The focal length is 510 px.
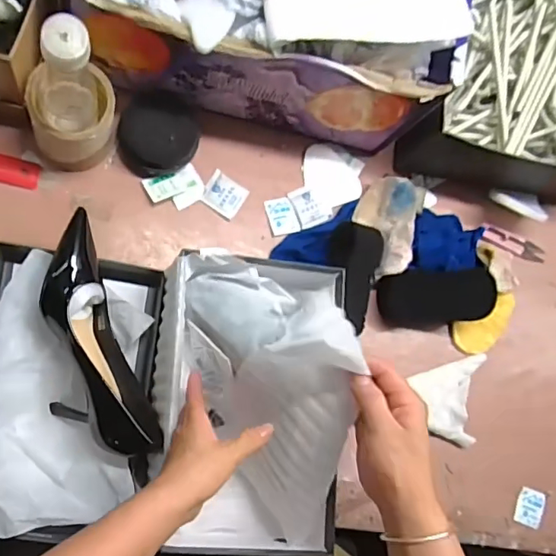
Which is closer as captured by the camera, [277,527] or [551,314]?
[277,527]

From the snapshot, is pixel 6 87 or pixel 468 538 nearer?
pixel 6 87

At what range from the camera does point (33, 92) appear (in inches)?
20.19

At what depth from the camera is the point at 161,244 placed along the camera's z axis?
0.605 metres

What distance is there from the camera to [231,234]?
0.632m

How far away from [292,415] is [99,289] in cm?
23.2

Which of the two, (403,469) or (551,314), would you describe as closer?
(403,469)

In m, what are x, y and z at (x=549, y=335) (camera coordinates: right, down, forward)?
(0.331, 0.081, 0.736)

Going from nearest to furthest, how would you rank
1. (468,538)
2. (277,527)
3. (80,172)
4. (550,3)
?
(277,527) < (80,172) < (468,538) < (550,3)

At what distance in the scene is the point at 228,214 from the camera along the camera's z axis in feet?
2.087

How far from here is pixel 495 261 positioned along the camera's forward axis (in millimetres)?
701

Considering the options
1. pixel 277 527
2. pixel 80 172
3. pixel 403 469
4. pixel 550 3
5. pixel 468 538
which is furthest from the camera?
pixel 550 3

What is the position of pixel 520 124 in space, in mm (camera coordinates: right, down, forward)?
(265, -168, 695)

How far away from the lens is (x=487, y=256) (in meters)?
0.702

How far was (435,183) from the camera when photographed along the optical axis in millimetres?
740

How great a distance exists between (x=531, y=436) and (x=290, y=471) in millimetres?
370

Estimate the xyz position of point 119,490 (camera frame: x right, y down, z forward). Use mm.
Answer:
(-162, 216, 474)

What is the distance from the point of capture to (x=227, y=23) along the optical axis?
0.525m

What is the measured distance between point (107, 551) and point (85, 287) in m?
0.255

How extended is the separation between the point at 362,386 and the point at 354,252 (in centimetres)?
19.8

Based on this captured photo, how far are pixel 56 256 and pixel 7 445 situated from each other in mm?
200

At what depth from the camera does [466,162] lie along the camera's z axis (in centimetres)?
71.2

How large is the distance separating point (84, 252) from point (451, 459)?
1.666ft
